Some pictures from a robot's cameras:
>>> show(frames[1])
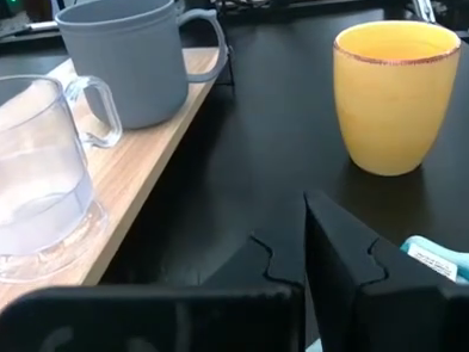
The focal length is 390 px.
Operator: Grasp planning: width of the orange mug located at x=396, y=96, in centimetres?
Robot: The estimated width of the orange mug located at x=396, y=96 is 8.2 cm.
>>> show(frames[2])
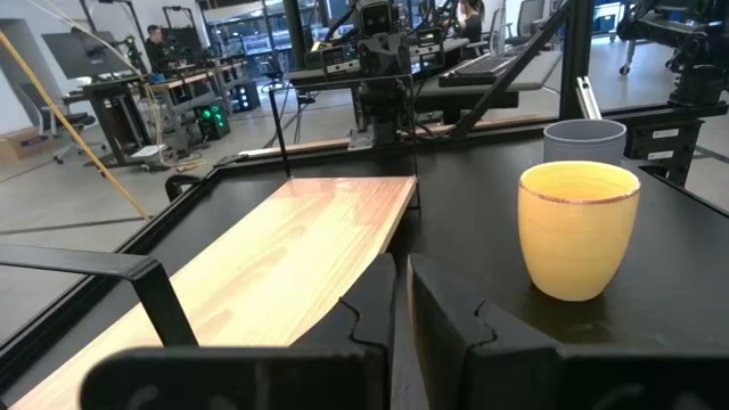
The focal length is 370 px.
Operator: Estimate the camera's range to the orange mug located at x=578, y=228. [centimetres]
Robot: Judging by eye, the orange mug located at x=578, y=228 is 27.8 cm from the camera.
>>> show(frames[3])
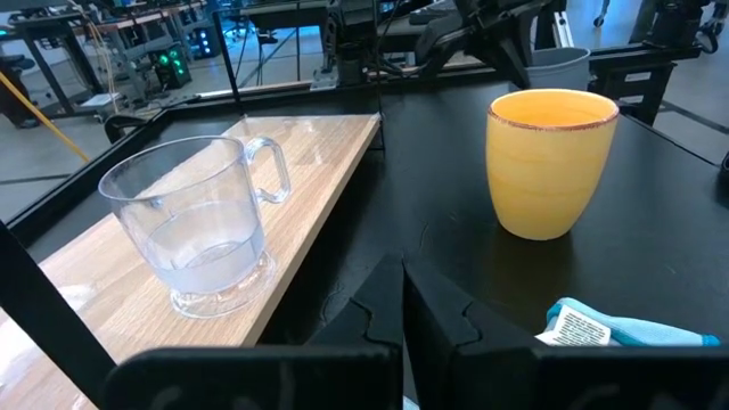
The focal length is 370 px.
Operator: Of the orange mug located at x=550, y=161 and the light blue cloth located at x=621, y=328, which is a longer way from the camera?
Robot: Between the orange mug located at x=550, y=161 and the light blue cloth located at x=621, y=328, the greater distance from the camera belongs to the orange mug.
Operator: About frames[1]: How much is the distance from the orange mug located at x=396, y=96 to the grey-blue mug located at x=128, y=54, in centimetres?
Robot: The distance from the orange mug located at x=396, y=96 to the grey-blue mug located at x=128, y=54 is 19.0 cm.
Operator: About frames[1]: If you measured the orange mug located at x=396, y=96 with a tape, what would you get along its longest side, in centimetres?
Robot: At full length, the orange mug located at x=396, y=96 measures close to 12.4 cm.
